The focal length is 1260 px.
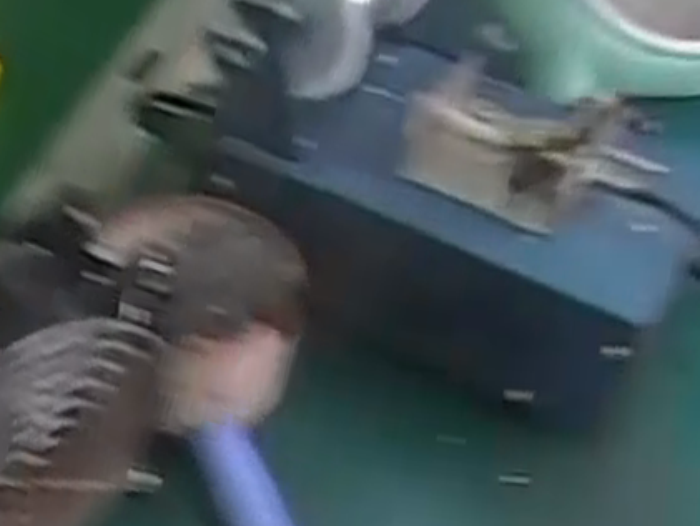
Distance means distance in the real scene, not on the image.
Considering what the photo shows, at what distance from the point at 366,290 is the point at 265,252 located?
4.1 centimetres

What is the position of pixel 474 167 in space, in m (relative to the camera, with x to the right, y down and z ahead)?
(0.048, -0.037, 0.493)

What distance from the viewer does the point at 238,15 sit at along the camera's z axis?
18.10 inches

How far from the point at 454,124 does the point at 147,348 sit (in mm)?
179

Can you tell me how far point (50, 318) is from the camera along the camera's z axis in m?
0.35

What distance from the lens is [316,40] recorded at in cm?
47.3

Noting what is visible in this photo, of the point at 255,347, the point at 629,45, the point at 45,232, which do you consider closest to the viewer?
the point at 45,232

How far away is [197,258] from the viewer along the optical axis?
0.49 meters

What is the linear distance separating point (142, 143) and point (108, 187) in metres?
0.04

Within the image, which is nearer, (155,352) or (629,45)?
(155,352)

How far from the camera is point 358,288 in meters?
0.47

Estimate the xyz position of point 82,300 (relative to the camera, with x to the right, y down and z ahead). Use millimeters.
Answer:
(-77, 11, 359)

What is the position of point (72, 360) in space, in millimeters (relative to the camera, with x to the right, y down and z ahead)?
(-80, 28, 360)

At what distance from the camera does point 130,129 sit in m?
0.53

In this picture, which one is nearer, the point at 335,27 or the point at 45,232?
the point at 45,232

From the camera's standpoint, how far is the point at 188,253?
1.614ft

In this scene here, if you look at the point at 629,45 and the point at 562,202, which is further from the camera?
the point at 629,45

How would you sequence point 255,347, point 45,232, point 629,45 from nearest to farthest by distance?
point 45,232
point 255,347
point 629,45

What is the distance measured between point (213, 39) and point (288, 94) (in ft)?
0.12

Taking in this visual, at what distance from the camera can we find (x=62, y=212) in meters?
0.38

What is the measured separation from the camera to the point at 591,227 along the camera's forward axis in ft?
1.54

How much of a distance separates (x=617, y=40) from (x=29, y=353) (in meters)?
0.38
